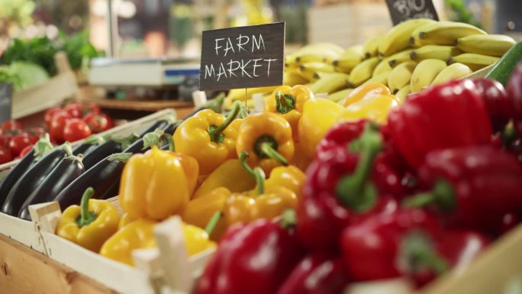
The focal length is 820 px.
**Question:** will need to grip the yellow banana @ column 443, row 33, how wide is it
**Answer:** 0.04 metres

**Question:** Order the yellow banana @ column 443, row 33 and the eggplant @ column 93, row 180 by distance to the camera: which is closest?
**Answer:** The eggplant

